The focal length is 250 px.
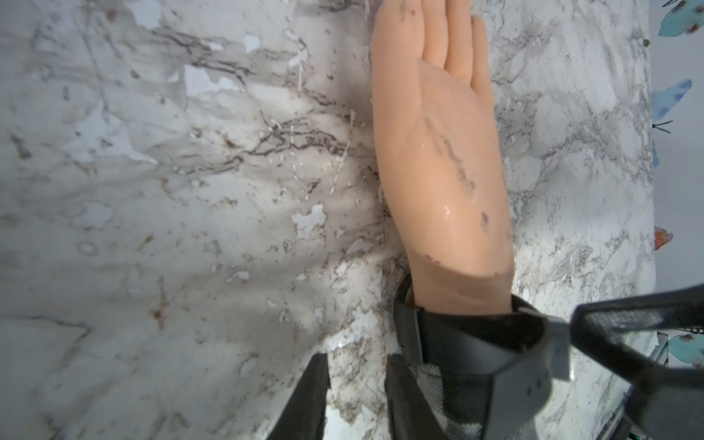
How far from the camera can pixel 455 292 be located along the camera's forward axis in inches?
3.96

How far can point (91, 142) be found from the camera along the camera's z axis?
73 millimetres

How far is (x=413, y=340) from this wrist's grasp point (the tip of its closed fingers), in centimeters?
2.8

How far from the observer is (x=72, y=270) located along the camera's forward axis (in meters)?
0.071

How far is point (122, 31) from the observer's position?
0.076m

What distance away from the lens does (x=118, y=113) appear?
76mm

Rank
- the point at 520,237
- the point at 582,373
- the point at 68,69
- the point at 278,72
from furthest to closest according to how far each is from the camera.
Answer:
the point at 582,373, the point at 520,237, the point at 278,72, the point at 68,69

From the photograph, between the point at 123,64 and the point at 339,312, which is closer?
the point at 123,64

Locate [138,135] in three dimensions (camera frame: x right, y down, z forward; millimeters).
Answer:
(-69, -27, 78)

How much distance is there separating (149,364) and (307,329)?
2.11 inches

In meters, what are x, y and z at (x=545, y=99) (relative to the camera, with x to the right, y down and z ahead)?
(0.171, -0.105, 0.221)

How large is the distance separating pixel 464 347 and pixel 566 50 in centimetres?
30.5

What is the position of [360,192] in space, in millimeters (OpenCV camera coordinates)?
(3, -15, 121)

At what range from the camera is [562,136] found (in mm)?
239

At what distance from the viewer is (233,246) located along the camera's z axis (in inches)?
3.64

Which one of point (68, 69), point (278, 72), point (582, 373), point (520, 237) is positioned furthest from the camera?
point (582, 373)

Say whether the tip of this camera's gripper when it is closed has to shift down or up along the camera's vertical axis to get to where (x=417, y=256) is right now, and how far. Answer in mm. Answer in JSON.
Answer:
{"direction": "up", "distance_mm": 38}

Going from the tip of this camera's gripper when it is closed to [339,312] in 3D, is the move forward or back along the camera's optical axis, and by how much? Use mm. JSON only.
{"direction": "forward", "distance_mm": 20}

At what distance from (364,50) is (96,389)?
15.9 centimetres

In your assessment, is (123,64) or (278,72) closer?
(123,64)

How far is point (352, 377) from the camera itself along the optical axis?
0.389ft

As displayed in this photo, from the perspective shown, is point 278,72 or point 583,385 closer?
point 278,72

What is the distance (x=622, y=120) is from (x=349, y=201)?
0.452 metres

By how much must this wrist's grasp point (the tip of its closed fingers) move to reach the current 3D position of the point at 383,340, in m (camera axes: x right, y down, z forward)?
(0.015, 0.006, 0.033)

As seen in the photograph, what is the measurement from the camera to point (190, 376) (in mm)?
85

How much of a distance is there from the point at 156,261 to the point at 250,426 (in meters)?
0.068

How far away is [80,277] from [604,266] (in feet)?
1.488
